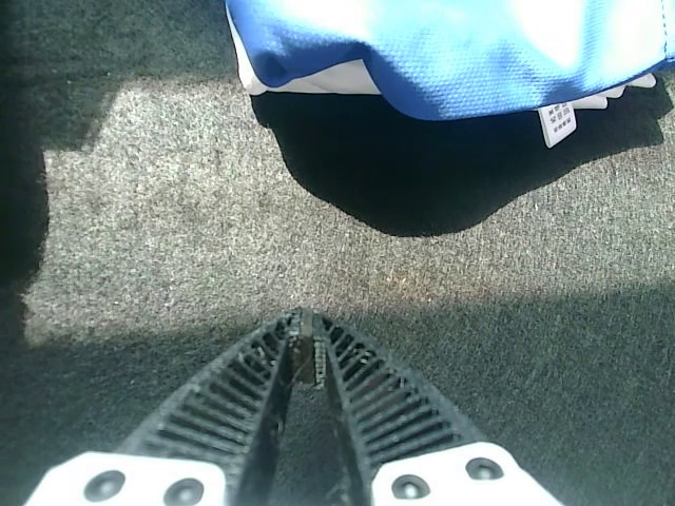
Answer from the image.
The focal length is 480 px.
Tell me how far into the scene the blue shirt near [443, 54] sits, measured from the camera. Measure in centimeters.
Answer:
13.5 centimetres
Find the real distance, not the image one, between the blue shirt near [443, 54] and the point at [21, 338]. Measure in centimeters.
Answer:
14.8 centimetres
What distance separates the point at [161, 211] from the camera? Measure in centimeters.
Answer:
16.0 centimetres
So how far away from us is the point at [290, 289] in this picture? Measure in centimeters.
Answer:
16.2 centimetres
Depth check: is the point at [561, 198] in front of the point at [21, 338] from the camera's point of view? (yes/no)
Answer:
no
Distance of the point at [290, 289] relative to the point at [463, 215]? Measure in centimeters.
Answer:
7.2 centimetres
